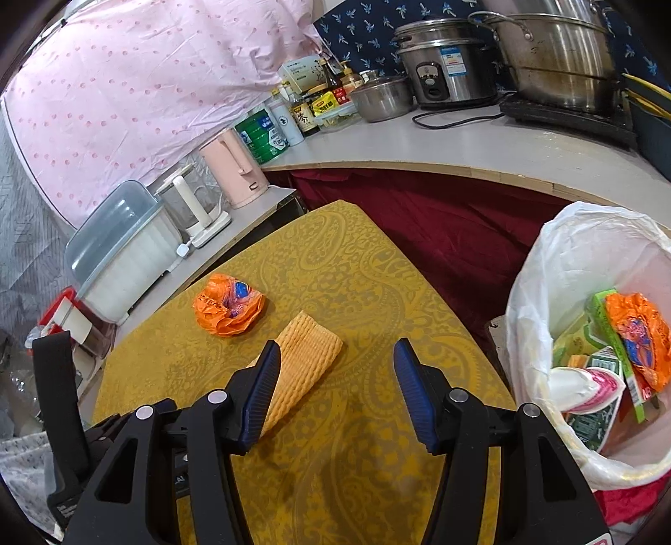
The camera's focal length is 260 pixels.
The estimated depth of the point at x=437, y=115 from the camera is 49.6 cm.
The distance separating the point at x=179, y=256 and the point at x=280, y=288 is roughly 52.4 cm.
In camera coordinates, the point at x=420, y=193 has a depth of 51.2 cm.
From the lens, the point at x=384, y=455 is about 14.1 cm away.
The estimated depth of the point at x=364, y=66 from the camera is 83.0 cm.
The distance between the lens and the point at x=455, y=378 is 15.9 cm.
